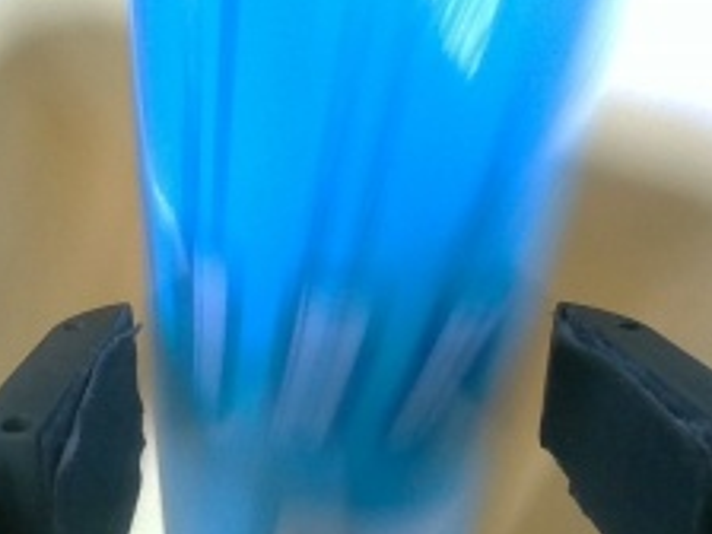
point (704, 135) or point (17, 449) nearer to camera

I'd say point (17, 449).

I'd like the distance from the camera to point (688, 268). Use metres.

That's 0.293 m.

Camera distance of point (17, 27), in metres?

0.276 m or so.

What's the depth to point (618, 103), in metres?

Its depth is about 0.303 m.

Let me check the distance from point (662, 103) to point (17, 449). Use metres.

~0.299 m

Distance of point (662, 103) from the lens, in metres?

Its depth is about 0.305 m.

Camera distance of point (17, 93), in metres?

It's 0.270 m away.

